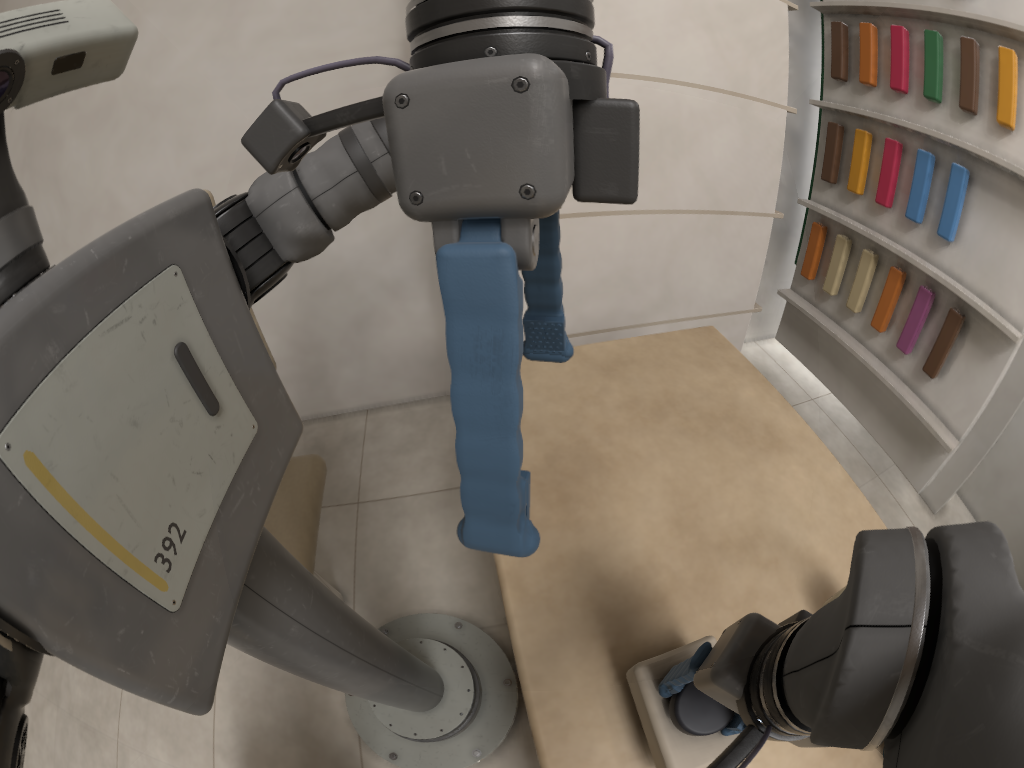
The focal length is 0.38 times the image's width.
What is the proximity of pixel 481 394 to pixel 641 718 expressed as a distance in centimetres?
37.0

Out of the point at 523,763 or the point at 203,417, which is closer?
the point at 203,417

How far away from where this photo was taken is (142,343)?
166mm

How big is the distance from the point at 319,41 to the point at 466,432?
5.291ft

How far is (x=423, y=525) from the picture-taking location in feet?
4.664

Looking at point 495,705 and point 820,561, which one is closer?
point 820,561

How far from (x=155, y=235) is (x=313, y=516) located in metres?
0.822

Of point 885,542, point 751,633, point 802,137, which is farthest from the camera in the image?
point 802,137

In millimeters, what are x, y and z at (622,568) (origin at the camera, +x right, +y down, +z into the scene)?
(136, 227, 433)

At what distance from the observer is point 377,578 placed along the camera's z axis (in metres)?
1.244

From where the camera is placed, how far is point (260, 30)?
791 mm

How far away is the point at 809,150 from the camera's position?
143.4 centimetres

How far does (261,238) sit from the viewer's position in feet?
1.032

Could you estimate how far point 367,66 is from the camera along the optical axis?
3.322ft

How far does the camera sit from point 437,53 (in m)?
0.082

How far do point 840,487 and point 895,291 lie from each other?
1243 mm

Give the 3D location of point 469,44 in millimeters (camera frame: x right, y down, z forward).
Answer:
(-12, -93, 78)

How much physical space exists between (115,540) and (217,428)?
12.5 centimetres

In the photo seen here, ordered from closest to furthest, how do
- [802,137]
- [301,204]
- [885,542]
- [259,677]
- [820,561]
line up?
[885,542] → [301,204] → [820,561] → [259,677] → [802,137]

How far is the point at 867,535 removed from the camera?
0.087 meters

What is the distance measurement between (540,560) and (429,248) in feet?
4.508

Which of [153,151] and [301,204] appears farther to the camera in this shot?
[153,151]

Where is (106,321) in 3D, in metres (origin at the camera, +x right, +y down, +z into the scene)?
(-0.231, -0.036, 0.135)
